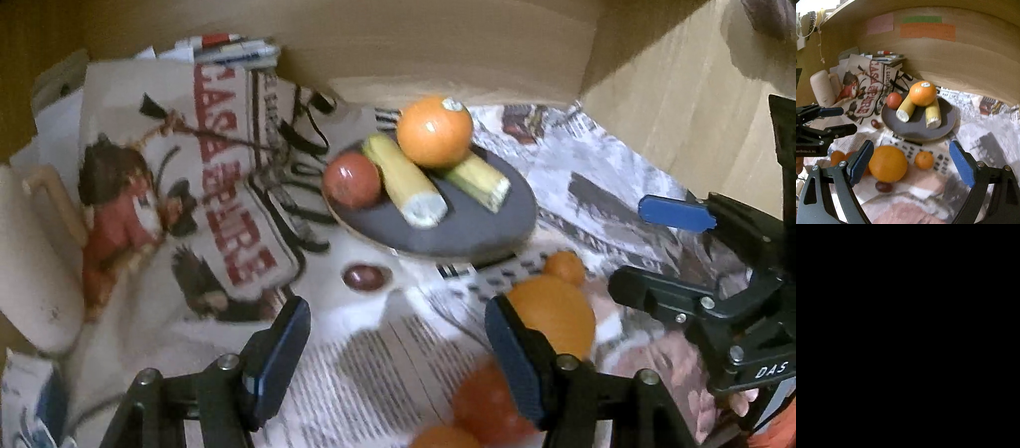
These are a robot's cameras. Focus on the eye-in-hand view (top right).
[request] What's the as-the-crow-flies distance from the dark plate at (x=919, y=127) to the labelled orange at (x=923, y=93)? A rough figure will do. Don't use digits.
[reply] eighty millimetres
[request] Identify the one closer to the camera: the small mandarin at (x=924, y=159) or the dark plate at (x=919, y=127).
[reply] the small mandarin
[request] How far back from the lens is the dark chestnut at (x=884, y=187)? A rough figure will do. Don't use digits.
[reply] one hundred thirty-two millimetres
